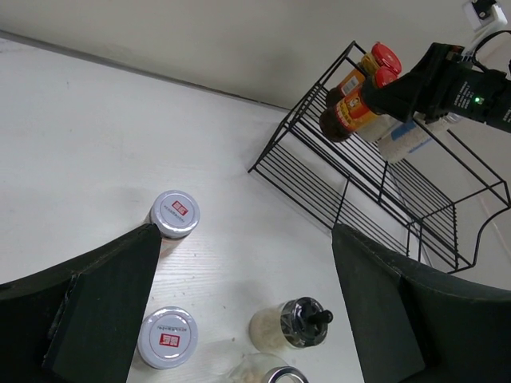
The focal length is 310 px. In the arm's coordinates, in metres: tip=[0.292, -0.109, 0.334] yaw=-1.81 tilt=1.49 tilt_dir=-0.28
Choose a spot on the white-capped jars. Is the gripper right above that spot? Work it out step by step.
White-capped jars: pixel (168, 336)
Spot straight below the gripper: (125, 336)
Error right in the image ≈ 0.029 m
Error up in the image ≈ -0.012 m
Image right, in the arm's axes = (cos(yaw), sin(yaw)) = (cos(-1.81), sin(-1.81)) = (-0.237, -0.972)
Image up, in the arm's axes = (-sin(yaw), cos(yaw)) = (0.972, -0.237)
Move = error right · image right + error up · image up = 0.029 · (-0.237, -0.972) + (-0.012) · (0.972, -0.237) = (-0.019, -0.025) m
Target = tip + move = (0.292, -0.109) + (-0.019, -0.025) = (0.273, -0.134) m
Length of the move = √((-0.019)² + (-0.025)²) = 0.031 m
Lined up (within 0.02 m)? 0.031 ≥ 0.02, so no
